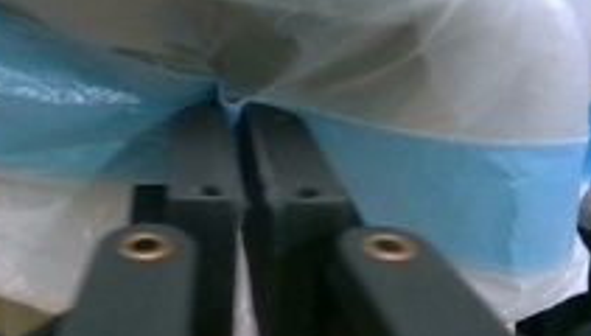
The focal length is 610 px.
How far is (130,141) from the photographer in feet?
0.36

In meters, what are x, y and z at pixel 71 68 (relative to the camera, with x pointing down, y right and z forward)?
(-0.018, -0.040, 0.104)

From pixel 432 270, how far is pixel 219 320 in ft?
0.10

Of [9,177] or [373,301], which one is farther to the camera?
[9,177]

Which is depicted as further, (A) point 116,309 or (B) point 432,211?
(B) point 432,211

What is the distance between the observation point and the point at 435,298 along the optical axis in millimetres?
68

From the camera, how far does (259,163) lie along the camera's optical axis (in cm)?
9.3

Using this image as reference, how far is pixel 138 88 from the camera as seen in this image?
0.357 ft

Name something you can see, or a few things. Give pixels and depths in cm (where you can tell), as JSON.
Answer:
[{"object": "blue band", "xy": [23, 102]}, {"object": "bag", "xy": [231, 93], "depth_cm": 11.4}]

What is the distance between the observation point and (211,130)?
0.10m

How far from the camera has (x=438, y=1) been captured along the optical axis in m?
0.10

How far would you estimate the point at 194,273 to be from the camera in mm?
70

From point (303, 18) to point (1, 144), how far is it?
5.8 cm

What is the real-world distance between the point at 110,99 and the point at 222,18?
0.03 meters

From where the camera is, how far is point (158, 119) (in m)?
0.11

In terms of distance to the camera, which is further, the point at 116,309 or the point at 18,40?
the point at 18,40

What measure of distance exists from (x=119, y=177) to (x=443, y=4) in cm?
6.4

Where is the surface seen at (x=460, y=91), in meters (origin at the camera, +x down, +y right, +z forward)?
(-0.013, 0.027, 0.107)
